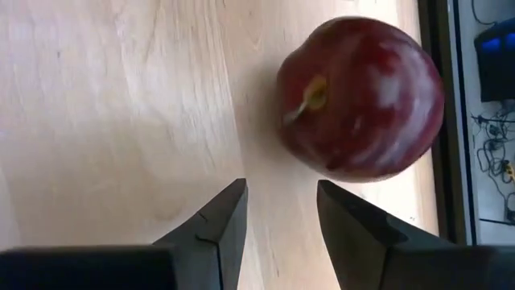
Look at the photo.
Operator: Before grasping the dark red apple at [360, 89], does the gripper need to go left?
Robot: no
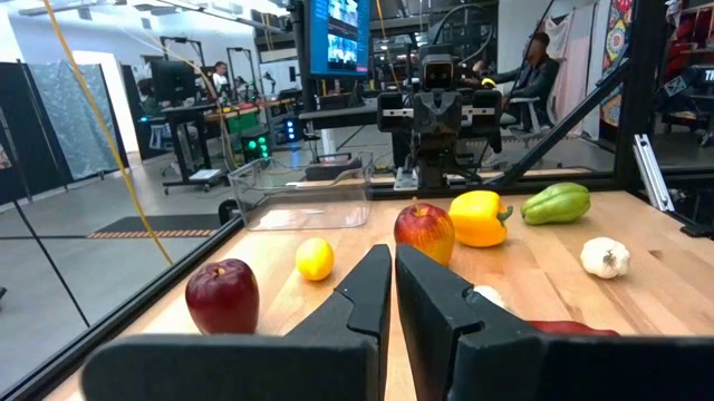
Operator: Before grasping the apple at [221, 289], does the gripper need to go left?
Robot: yes
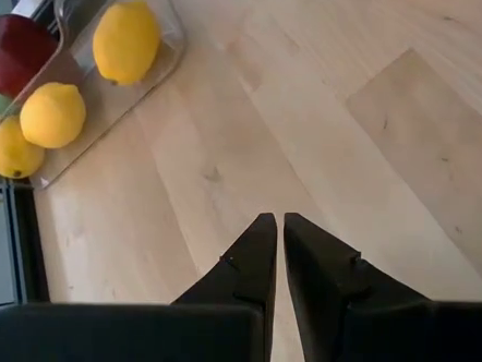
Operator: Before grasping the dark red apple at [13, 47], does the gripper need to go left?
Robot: yes
